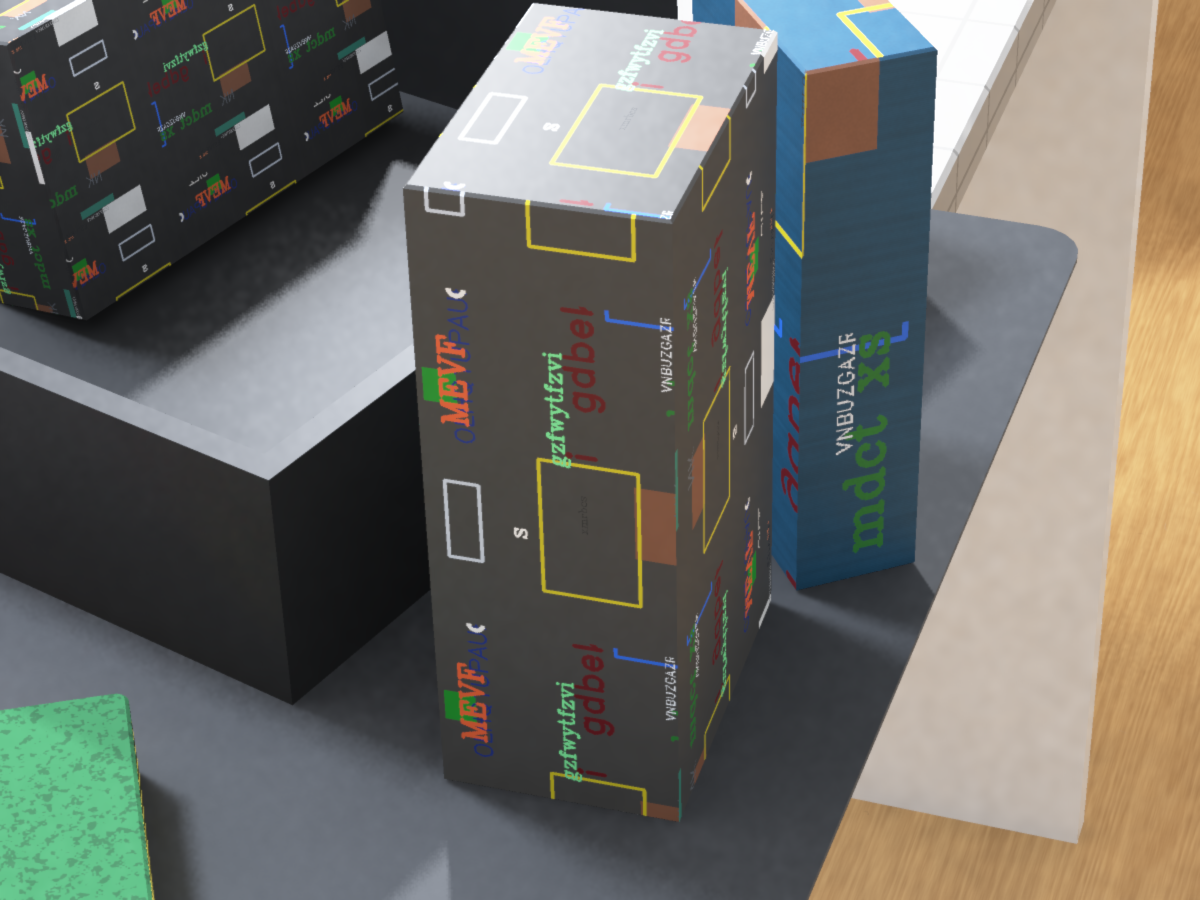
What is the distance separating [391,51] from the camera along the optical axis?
1090 mm

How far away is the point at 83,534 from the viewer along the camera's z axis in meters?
0.832

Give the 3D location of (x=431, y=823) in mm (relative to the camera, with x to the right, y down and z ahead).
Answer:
(-43, 96, 773)

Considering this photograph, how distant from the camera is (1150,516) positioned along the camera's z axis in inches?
78.48

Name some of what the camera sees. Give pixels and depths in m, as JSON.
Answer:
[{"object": "box", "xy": [597, 400], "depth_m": 0.702}]

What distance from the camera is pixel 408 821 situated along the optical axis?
77.4cm

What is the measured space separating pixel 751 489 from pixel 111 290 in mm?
268

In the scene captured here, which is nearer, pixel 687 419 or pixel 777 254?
pixel 687 419

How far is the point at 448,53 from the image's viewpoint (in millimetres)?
1074

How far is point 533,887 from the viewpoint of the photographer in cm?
75.3

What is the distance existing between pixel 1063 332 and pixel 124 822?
0.895 metres

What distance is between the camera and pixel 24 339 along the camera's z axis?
3.163 feet

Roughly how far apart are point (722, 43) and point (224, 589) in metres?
0.202

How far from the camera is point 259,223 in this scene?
1021mm

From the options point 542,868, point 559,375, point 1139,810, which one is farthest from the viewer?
point 1139,810

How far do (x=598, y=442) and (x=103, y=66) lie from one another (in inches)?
12.16

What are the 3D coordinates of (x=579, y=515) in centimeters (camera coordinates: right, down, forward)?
(-0.5, 1.6, 72.3)

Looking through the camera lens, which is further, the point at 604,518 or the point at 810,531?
the point at 810,531
